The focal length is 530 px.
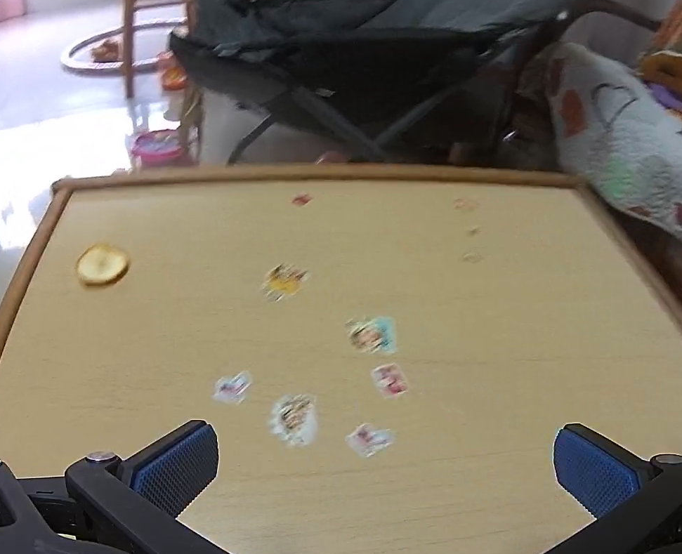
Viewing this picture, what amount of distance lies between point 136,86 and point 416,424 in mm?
1960

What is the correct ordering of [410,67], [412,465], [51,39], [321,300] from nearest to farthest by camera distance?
[412,465], [321,300], [410,67], [51,39]

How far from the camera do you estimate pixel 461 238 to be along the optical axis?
40.4 cm

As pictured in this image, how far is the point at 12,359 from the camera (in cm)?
27.7

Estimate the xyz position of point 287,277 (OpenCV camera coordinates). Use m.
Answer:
(-0.036, 0.000, 0.354)

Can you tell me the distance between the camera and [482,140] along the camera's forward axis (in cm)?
146.9

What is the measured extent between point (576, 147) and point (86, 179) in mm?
1061

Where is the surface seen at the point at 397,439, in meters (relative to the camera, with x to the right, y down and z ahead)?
(0.028, 0.083, 0.261)

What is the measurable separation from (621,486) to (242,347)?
9.39 inches

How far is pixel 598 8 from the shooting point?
118.4 centimetres

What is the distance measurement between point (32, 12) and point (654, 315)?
14.057 feet

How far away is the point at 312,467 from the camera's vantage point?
24.5 cm

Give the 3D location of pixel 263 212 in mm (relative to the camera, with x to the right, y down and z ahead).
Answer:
(-61, -50, 410)

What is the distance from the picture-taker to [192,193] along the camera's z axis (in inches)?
16.65

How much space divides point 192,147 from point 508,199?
84.3 centimetres

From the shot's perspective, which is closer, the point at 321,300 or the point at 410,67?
the point at 321,300

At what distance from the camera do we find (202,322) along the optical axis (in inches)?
12.41

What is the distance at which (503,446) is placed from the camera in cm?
26.1

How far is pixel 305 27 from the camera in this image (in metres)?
1.148

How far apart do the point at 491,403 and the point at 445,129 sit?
130.3cm

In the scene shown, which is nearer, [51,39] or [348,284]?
[348,284]

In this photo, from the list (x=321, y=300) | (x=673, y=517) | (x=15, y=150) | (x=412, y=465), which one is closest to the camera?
(x=673, y=517)

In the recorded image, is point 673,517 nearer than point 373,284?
Yes
